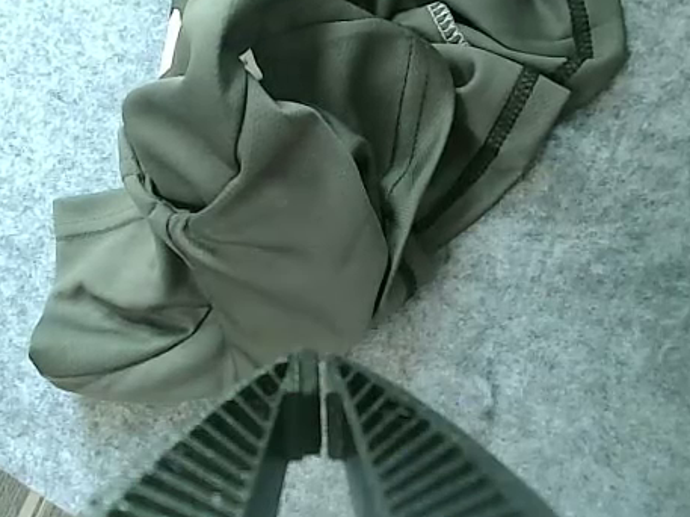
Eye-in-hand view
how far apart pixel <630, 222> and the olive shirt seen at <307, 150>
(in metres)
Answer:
It comes to 0.127 m.
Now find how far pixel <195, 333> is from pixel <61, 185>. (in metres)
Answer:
approx 0.096 m
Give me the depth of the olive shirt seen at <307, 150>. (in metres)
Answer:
Around 0.198 m.
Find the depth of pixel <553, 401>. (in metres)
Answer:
Estimated at 0.251 m.
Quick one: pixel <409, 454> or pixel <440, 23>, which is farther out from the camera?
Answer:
Pixel <440, 23>.
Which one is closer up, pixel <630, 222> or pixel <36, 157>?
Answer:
I'd say pixel <630, 222>.
